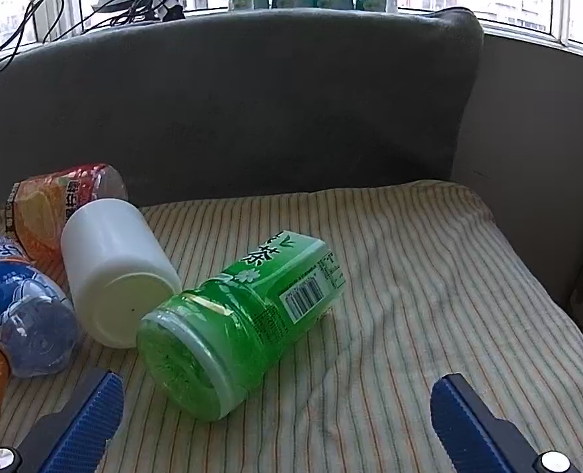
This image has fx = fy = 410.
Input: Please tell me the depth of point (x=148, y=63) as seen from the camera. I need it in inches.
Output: That's 16 inches.
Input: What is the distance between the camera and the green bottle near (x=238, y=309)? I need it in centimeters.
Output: 20 centimeters, roughly.
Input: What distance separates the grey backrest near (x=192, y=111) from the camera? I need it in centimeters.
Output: 42 centimeters.
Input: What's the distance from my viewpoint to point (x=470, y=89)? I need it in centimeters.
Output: Roughly 42 centimeters from the viewpoint.
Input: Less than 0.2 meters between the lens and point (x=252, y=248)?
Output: No
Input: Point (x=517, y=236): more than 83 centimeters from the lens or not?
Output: No
